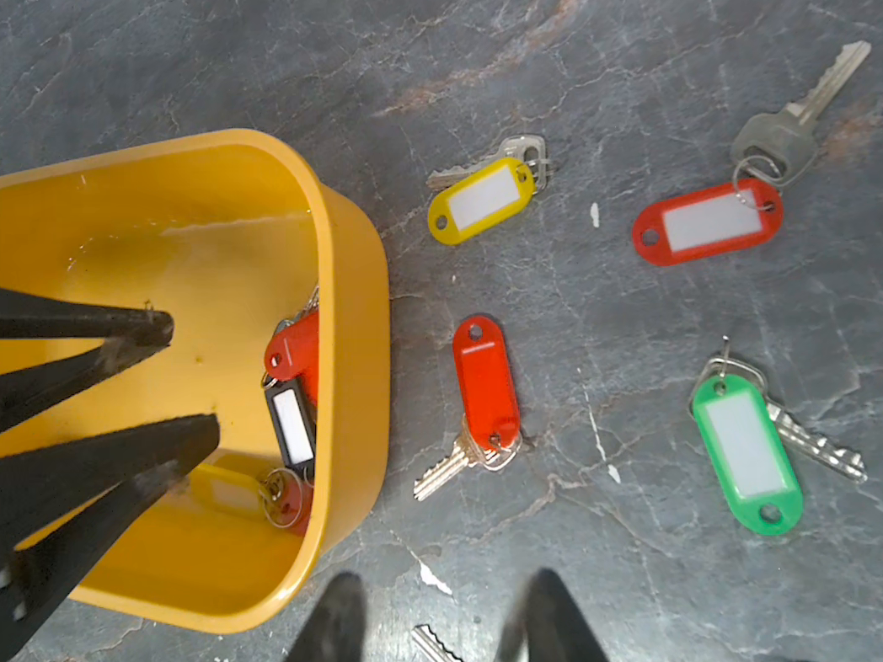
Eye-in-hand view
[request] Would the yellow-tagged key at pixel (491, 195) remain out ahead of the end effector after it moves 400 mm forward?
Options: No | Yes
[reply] No
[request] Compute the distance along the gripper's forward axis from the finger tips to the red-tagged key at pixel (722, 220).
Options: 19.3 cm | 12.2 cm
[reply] 12.2 cm
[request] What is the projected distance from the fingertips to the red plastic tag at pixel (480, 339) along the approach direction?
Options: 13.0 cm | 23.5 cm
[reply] 13.0 cm
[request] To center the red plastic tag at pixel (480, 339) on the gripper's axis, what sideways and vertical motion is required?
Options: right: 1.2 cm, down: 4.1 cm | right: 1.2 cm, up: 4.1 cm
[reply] right: 1.2 cm, down: 4.1 cm
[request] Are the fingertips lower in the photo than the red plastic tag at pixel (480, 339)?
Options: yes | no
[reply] yes
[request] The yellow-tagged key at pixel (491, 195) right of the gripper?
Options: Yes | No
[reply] Yes
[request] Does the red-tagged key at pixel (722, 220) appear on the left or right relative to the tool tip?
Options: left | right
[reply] right
